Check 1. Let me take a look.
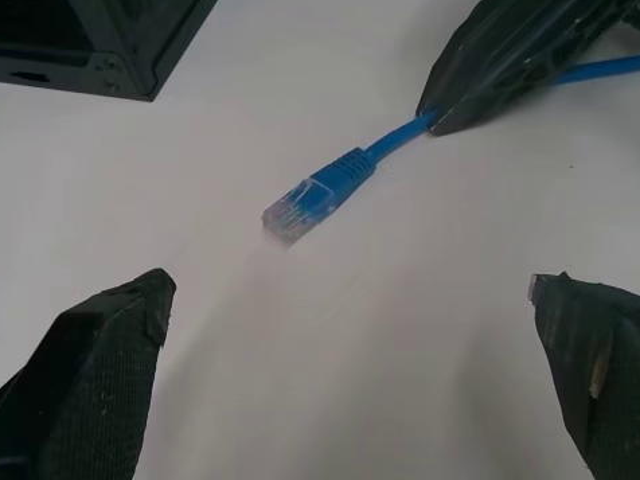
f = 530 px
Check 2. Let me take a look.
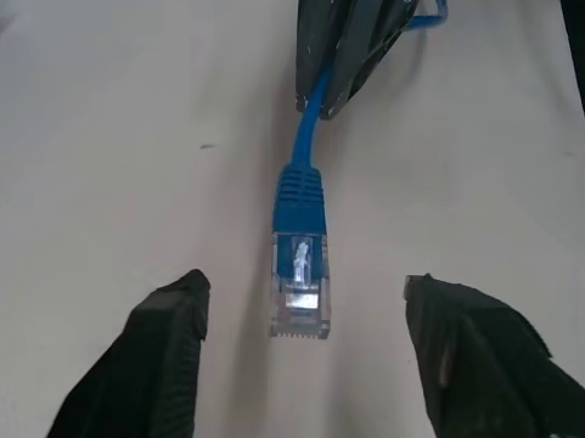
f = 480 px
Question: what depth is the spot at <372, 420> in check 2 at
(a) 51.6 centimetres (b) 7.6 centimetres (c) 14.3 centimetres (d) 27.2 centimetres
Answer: (c) 14.3 centimetres

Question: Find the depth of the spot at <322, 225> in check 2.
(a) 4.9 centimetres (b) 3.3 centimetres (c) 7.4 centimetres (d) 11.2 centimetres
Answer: (d) 11.2 centimetres

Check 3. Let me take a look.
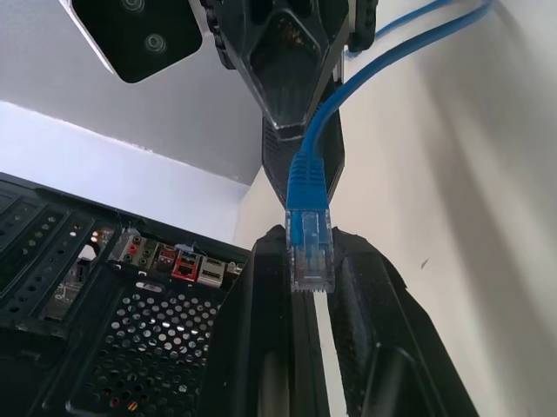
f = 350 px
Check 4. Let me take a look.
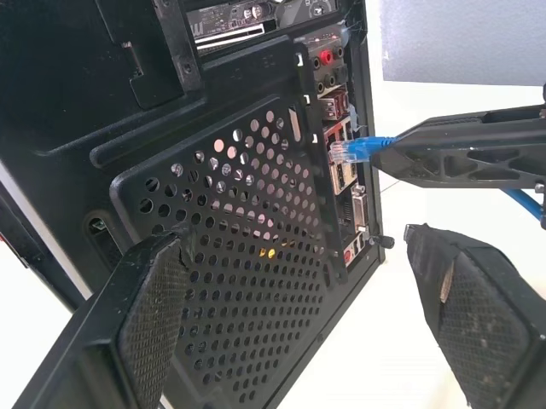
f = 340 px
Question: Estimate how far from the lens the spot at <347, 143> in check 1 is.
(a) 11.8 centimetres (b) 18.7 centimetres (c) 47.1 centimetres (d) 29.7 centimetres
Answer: (b) 18.7 centimetres

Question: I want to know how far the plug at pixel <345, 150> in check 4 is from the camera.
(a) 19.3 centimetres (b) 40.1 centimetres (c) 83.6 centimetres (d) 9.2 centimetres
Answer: (a) 19.3 centimetres

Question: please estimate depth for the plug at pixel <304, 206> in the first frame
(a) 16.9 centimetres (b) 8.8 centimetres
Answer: (a) 16.9 centimetres

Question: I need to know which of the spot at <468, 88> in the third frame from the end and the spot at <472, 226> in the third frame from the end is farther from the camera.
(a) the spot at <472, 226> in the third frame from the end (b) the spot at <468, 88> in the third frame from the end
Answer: (b) the spot at <468, 88> in the third frame from the end

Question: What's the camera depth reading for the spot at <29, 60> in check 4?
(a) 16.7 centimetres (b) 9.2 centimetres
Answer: (b) 9.2 centimetres

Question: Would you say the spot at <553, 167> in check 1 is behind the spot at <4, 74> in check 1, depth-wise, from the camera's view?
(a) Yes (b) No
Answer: (b) No

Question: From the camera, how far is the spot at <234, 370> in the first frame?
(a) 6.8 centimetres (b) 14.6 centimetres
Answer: (b) 14.6 centimetres

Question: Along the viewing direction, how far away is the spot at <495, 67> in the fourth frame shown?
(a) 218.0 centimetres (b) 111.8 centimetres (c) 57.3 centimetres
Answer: (c) 57.3 centimetres

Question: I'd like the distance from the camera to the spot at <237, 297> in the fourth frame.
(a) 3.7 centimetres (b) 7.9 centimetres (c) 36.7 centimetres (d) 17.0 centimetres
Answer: (d) 17.0 centimetres

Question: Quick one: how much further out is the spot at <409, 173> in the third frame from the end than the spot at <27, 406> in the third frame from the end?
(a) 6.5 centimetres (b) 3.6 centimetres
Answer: (a) 6.5 centimetres

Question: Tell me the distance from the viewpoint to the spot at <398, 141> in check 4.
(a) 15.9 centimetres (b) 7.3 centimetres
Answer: (a) 15.9 centimetres

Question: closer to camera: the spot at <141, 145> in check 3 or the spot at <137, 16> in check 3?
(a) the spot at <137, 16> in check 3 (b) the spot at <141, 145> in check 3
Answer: (a) the spot at <137, 16> in check 3

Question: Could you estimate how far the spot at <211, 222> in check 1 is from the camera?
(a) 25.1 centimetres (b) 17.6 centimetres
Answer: (b) 17.6 centimetres

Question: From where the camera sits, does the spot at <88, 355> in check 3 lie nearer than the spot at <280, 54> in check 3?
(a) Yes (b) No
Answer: (b) No

